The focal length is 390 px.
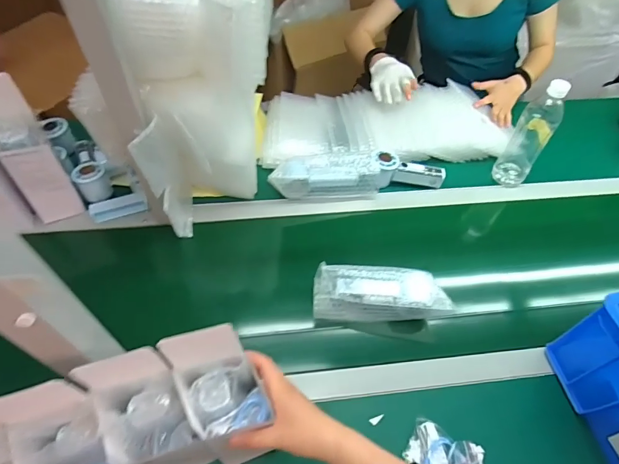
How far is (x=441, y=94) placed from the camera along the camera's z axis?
91.2 centimetres

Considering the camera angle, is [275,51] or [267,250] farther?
[275,51]

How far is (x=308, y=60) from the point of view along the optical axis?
3.962ft

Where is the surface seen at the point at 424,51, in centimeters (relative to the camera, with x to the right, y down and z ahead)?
(32.1, -50.6, 110.5)

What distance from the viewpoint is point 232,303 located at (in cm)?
106.5

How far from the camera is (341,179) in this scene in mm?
773

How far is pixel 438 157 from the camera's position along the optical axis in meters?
0.858

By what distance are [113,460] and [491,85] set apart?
3.311 feet

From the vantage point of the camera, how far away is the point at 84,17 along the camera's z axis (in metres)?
0.439

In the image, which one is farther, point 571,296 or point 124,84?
point 571,296

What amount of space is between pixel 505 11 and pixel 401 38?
101.9 centimetres

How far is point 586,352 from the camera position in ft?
1.749

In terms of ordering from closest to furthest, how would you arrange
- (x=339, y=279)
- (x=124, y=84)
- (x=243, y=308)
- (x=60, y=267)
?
1. (x=124, y=84)
2. (x=339, y=279)
3. (x=60, y=267)
4. (x=243, y=308)

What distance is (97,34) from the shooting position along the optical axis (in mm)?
458

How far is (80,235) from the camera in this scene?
0.760m

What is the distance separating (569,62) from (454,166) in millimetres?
1109

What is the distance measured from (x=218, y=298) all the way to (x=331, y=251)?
41.7 cm

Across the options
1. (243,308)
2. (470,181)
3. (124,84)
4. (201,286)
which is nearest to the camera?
(124,84)

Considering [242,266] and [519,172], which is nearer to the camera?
[519,172]

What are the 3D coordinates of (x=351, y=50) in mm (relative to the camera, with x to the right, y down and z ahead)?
(114, -498, 1080)

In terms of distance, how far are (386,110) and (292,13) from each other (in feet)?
1.950

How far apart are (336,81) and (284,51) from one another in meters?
0.184

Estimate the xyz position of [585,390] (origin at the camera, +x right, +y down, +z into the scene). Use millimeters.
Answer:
(385, 222, 543)
